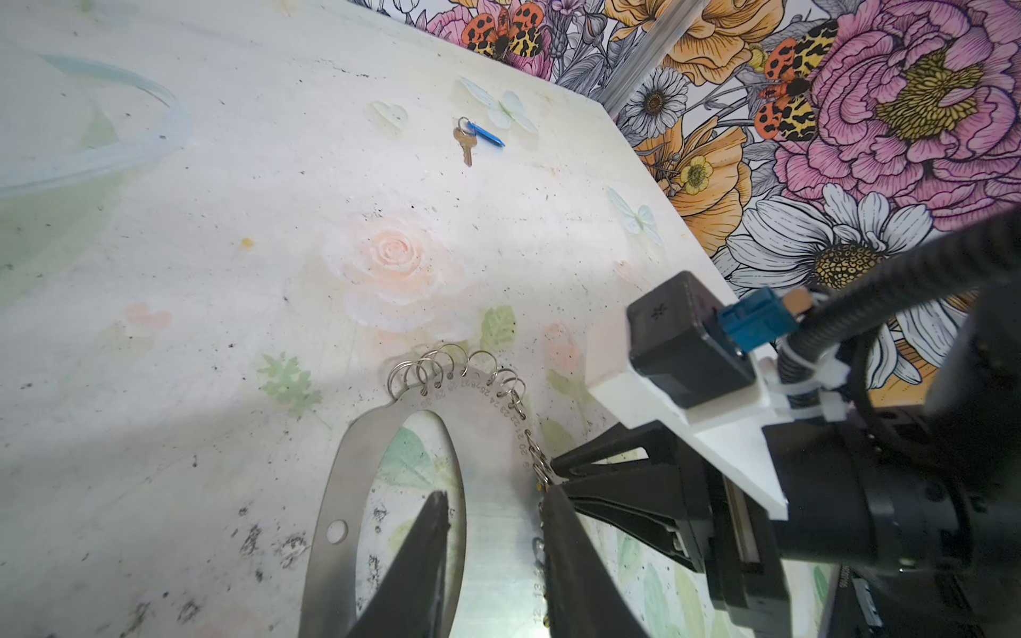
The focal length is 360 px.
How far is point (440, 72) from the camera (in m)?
0.432
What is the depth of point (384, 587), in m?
0.064
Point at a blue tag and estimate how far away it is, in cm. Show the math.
Pixel: (476, 129)
Edge pixels: (467, 124), (504, 145)
Apparent size = √((504 − 467)² + (145 − 124)²) = 43 px
Physical size ≈ 4.6 cm
Depth = focal length × physical size ÷ apparent size = 360 × 4.6 ÷ 43 = 38.5 cm
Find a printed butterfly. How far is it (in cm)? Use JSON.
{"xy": [785, 118], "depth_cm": 58.2}
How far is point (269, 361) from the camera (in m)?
0.182
